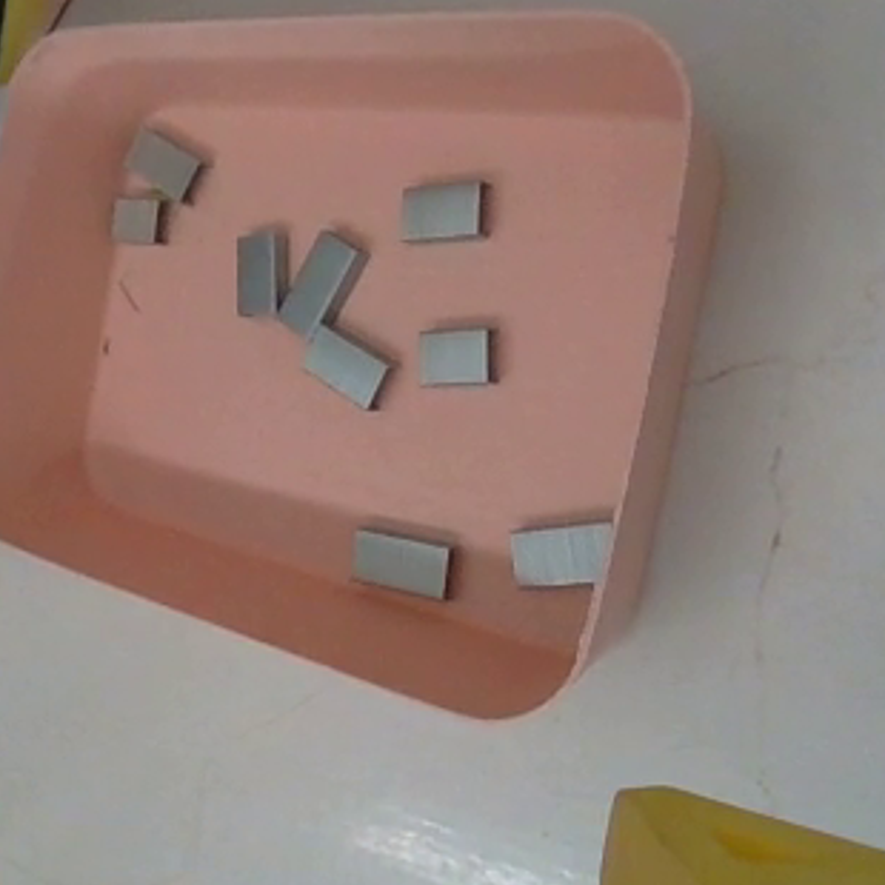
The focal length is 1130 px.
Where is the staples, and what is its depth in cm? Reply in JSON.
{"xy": [326, 295], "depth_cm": 27.2}
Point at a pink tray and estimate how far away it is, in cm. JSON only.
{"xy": [32, 352], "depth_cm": 30.9}
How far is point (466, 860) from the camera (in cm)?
25.3
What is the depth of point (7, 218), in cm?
29.4
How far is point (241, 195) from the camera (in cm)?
29.5
